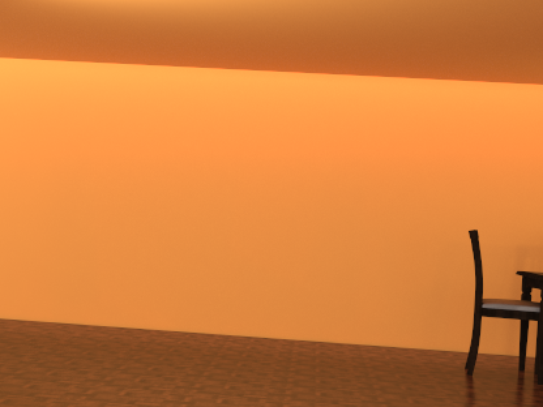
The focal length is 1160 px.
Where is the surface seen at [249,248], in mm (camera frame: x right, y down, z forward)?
(-145, 300, 7688)

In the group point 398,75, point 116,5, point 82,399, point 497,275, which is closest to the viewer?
point 82,399

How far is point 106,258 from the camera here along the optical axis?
7.72m

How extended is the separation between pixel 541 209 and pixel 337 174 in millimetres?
1332

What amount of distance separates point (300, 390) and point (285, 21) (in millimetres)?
1723

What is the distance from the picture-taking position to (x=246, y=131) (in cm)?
770

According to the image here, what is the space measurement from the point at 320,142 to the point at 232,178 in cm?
62

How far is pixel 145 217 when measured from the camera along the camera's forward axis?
7.72 metres

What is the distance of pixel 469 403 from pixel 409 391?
35 cm

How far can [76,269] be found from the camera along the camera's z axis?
25.4 feet

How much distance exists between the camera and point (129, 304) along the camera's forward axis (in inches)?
304

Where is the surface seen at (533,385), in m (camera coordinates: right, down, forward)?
(1.37, 0.96, 6.17)

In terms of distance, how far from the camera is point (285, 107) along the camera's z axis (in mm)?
7696

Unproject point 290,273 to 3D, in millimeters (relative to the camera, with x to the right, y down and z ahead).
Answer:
(123, 463, 7676)

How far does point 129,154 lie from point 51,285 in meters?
1.03

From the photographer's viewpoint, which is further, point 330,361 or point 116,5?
point 330,361

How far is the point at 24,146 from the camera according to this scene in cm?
776

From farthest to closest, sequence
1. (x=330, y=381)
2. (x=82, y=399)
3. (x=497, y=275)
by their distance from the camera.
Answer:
(x=497, y=275)
(x=330, y=381)
(x=82, y=399)

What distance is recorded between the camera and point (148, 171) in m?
7.72

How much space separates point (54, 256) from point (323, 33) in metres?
2.92

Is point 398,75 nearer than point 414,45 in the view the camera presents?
No

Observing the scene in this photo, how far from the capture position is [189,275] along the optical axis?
7.70m

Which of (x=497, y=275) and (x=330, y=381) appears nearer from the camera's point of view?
(x=330, y=381)
